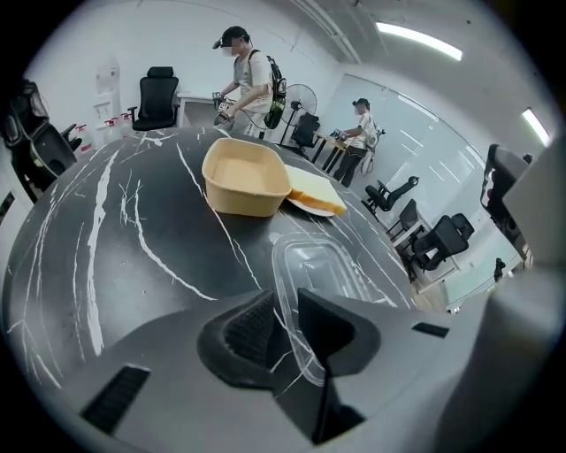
| point <247, 173> depth from viewpoint (centimeters) | 23 |
| distance from camera to the tan tub (centimeters) | 22 |
